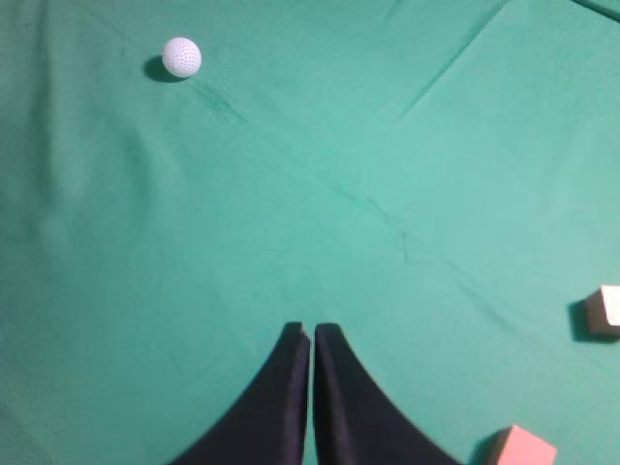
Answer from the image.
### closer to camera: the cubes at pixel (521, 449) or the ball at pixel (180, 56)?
The cubes.

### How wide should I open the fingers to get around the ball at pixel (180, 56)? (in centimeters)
4.0 cm.

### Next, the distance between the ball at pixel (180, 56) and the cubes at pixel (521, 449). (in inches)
18.2 in.

